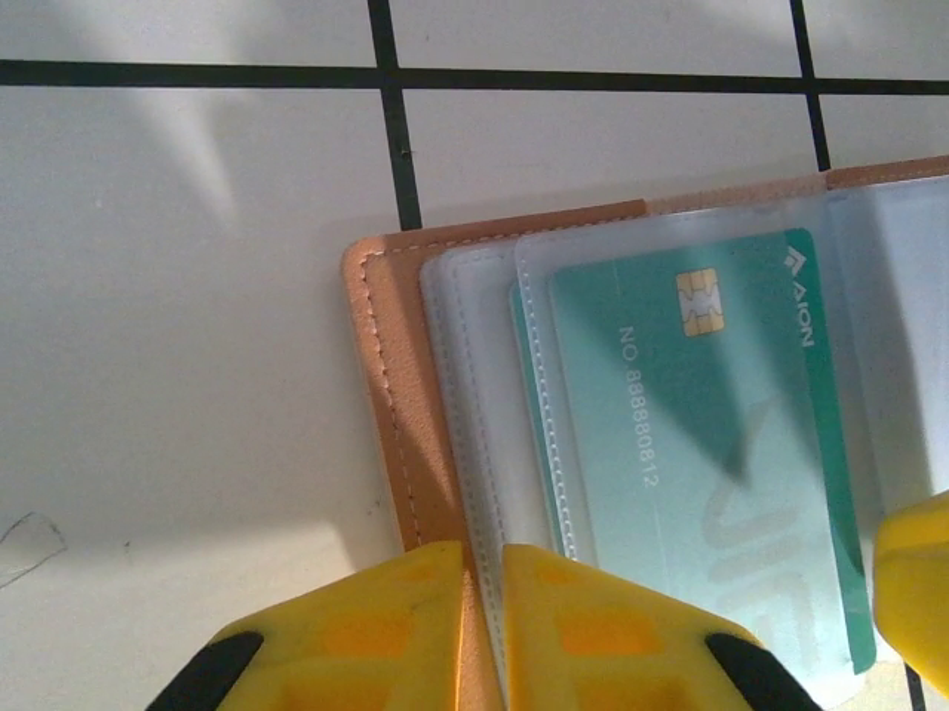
1. How far does the hand have to reach forward to get level with the thin credit card at (697, 348) (m)? Tell me briefly.
Approximately 0.024 m.
2. Which way is the thin credit card at (697, 348) from the fingertips, left or right, and how far (m)? Tell me briefly.
It comes to 0.038 m to the right.
